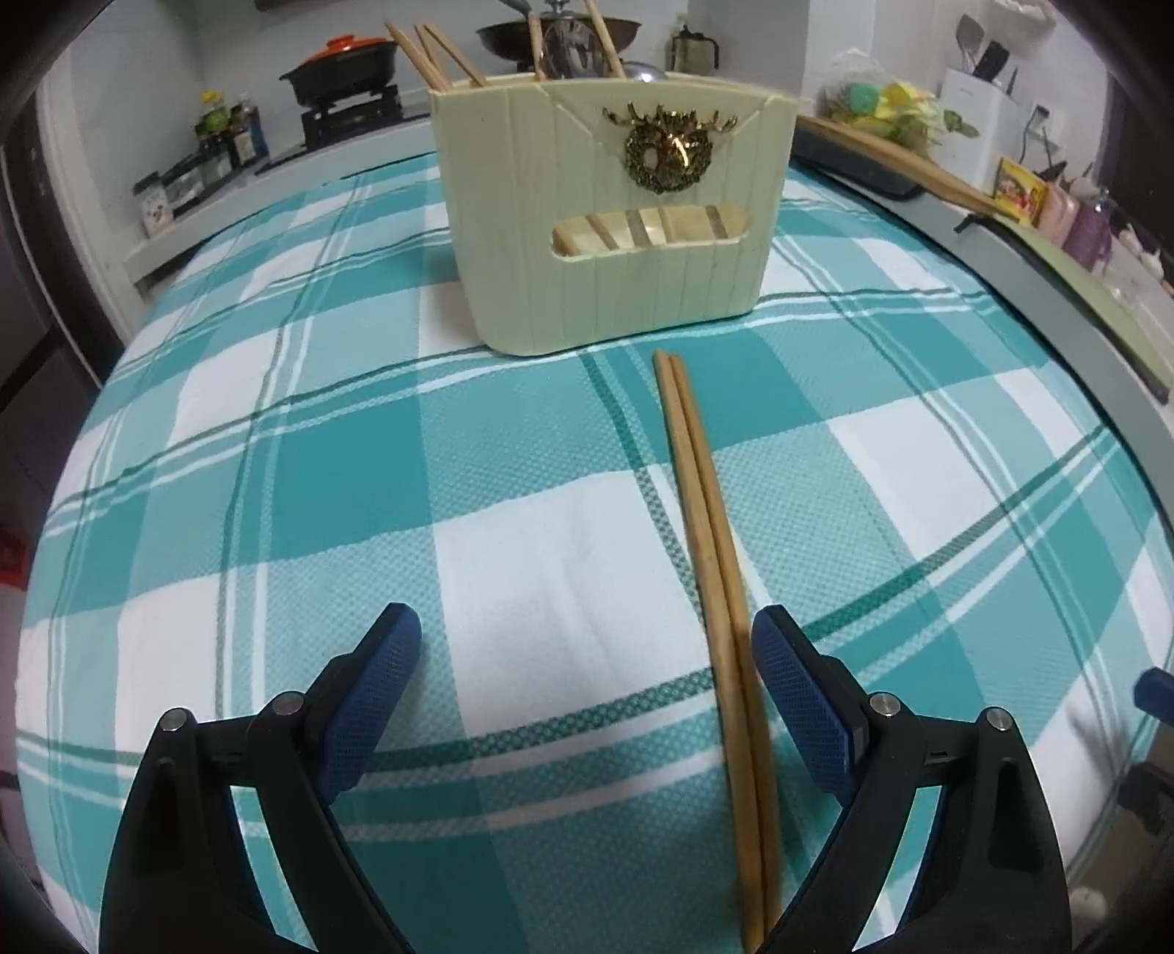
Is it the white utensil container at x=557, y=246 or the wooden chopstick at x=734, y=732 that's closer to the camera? The wooden chopstick
